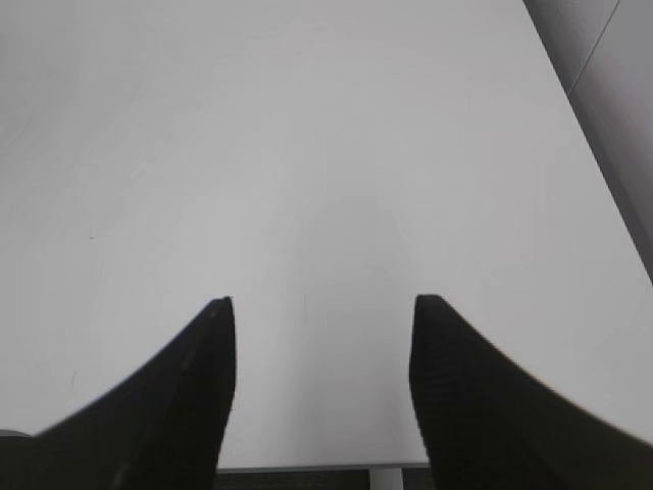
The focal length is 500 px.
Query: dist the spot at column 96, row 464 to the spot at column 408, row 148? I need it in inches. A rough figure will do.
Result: Best guess: 17 inches.
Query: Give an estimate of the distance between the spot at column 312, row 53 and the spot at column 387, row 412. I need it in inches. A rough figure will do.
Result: Somewhere around 15 inches.
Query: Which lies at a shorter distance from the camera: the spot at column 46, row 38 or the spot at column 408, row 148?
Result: The spot at column 408, row 148 is nearer the lens.
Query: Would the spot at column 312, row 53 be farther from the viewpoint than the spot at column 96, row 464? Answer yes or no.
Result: Yes.
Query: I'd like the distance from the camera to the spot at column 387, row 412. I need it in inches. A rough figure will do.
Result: It's about 13 inches away.
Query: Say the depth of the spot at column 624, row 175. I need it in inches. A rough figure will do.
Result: 18 inches, roughly.
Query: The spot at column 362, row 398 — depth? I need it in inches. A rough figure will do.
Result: I'd estimate 13 inches.
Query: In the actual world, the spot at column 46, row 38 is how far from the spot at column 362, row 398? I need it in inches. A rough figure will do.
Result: Around 20 inches, point to point.
